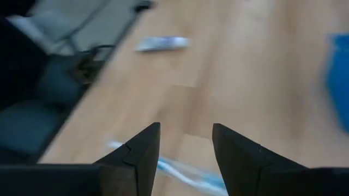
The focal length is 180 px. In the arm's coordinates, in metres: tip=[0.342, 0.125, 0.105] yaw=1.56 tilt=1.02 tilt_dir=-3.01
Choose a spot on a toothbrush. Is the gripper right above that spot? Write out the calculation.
Toothbrush: pixel (183, 174)
Where the gripper would land: (205, 175)
Offset right in the image ≈ -0.026 m
Offset up in the image ≈ 0.004 m
Image right, in the arm's axes = (cos(yaw), sin(yaw)) = (cos(1.56), sin(1.56)) = (0.011, 1.000)
Image up, in the arm's axes = (-sin(yaw), cos(yaw)) = (-1.000, 0.011)
Move = offset right × image right + offset up × image up = -0.026 × (0.011, 1.000) + 0.004 × (-1.000, 0.011) = (-0.004, -0.026) m
Target = tip + move = (0.342, 0.125) + (-0.004, -0.026) = (0.338, 0.099) m
Distance to move = √((-0.004)² + (-0.026)²) = 0.026 m
Lined up (within 0.02 m)? 0.026 ≥ 0.02, so no
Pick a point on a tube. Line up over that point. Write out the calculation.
Tube: pixel (162, 43)
Where the gripper would land: (205, 175)
Offset right in the image ≈ -0.054 m
Offset up in the image ≈ 0.232 m
Image right, in the arm's axes = (cos(yaw), sin(yaw)) = (cos(1.56), sin(1.56)) = (0.011, 1.000)
Image up, in the arm's axes = (-sin(yaw), cos(yaw)) = (-1.000, 0.011)
Move = offset right × image right + offset up × image up = -0.054 × (0.011, 1.000) + 0.232 × (-1.000, 0.011) = (-0.233, -0.051) m
Target = tip + move = (0.342, 0.125) + (-0.233, -0.051) = (0.109, 0.074) m
Distance to move = √((-0.233)² + (-0.051)²) = 0.239 m
Lined up before moving (within 0.02 m)? 0.239 ≥ 0.02, so no
